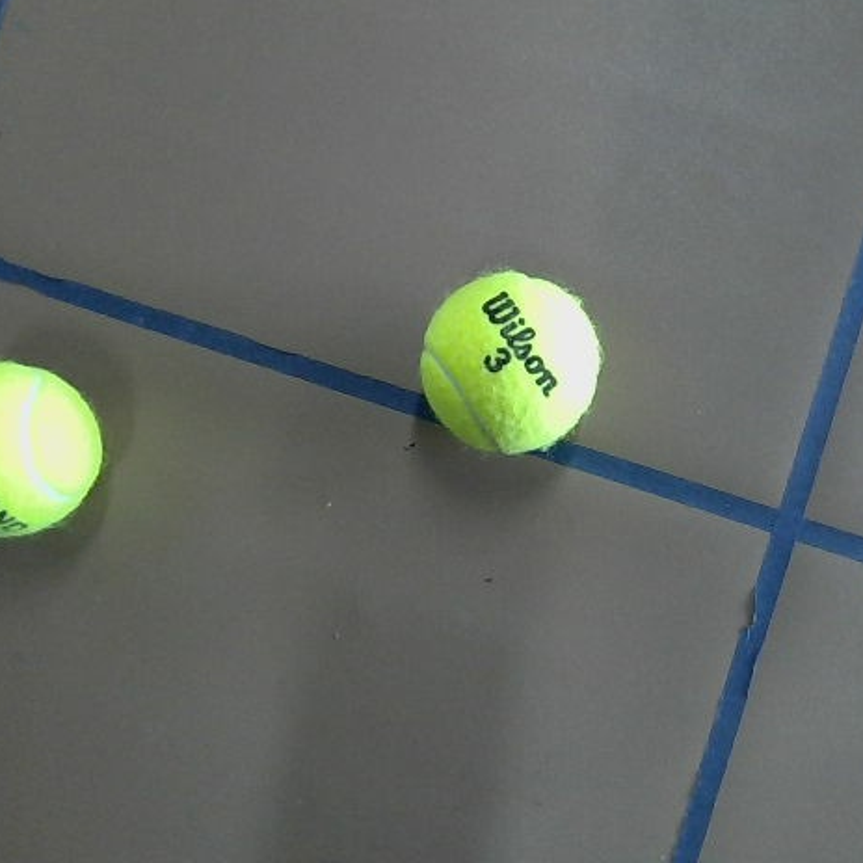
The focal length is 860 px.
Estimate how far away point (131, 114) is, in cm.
38.3
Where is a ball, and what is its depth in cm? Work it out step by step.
Pixel: (13, 434)
Edges: (15, 363), (15, 534)
Size in pixels = 534 - 363 = 171 px
Actual size ≈ 6.5 cm
Distance from the camera = focal length · actual size / size in pixels = 860 · 6.5 / 171 = 32.7 cm
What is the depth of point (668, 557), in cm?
35.4
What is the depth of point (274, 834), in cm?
35.1
